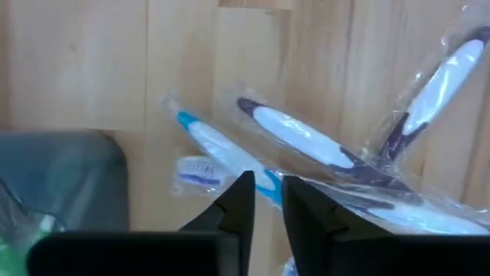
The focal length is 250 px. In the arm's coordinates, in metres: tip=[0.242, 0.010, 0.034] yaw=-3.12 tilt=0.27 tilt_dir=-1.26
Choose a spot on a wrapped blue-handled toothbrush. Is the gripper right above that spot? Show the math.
Wrapped blue-handled toothbrush: at (263, 180)
Going straight down, the gripper lands at: (268, 164)
Offset right in the picture: about -0.002 m
Offset up in the picture: about -0.008 m
Picture right, in the arm's axes = (cos(yaw), sin(yaw)) = (cos(-3.12), sin(-3.12)) = (-1.000, -0.022)
Picture up, in the arm's axes = (-sin(yaw), cos(yaw)) = (0.022, -1.000)
Move = offset right * picture right + offset up * picture up = -0.002 * (-1.000, -0.022) + (-0.008) * (0.022, -1.000) = (0.002, 0.008) m
Target = tip + move = (0.242, 0.010) + (0.002, 0.008) = (0.244, 0.018) m
Length of the move = sqrt(0.002^2 + 0.008^2) = 0.008 m
Lined up (within 0.02 m)? 0.008 < 0.02, so yes
